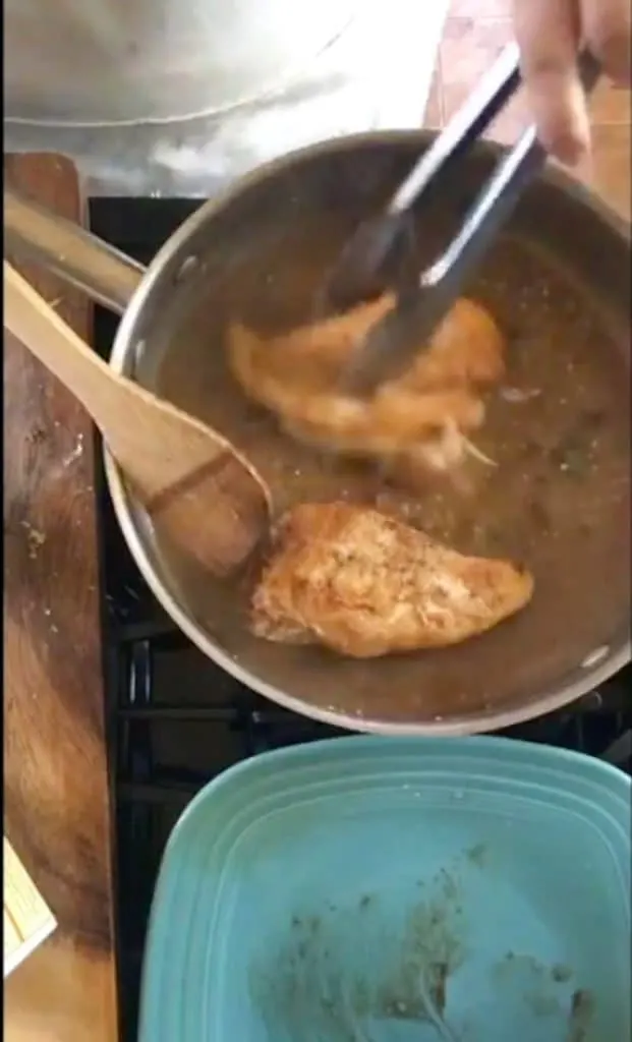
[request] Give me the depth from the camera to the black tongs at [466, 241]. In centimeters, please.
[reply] 102.2 centimeters
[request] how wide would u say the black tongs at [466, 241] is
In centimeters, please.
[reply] 5.3 centimeters
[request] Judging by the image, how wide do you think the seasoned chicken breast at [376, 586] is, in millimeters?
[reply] 77 millimeters
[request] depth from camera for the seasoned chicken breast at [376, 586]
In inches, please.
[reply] 44.5 inches
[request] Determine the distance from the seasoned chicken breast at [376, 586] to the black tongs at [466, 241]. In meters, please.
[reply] 0.210 meters
